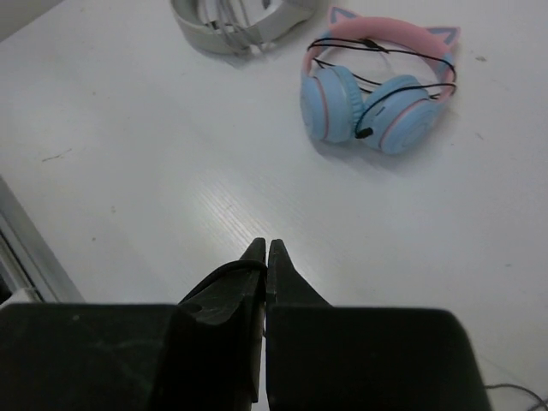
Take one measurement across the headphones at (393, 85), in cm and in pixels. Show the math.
Real span: about 16.8 cm
Edge pixels: (302, 70), (451, 95)
Apparent span = sqrt((451 - 302)^2 + (95 - 70)^2) = 151 px
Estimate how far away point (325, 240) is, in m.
0.360
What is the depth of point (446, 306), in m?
0.324
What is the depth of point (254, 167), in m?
0.402
